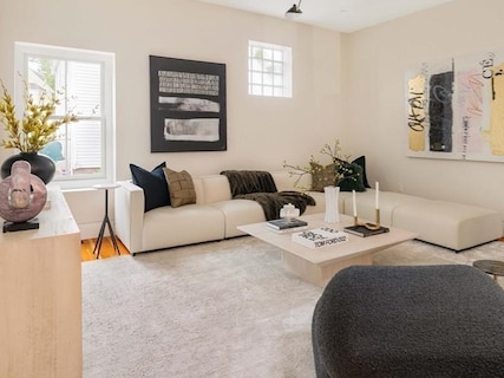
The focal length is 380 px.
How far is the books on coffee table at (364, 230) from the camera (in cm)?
312.1
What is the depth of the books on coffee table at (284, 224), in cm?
334.1
